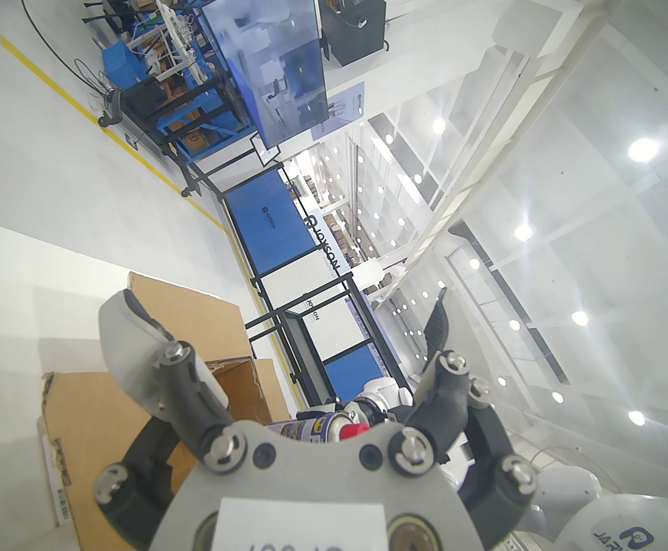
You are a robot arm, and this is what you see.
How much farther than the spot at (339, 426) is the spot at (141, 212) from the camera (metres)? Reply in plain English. Roughly 1.46m farther from the camera.
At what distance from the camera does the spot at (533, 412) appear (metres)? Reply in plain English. 5.20m, roughly.
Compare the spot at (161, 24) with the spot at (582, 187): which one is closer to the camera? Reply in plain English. The spot at (161, 24).
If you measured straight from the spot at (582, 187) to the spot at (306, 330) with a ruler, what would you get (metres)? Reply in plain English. approx 5.15m
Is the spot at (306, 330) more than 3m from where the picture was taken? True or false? false
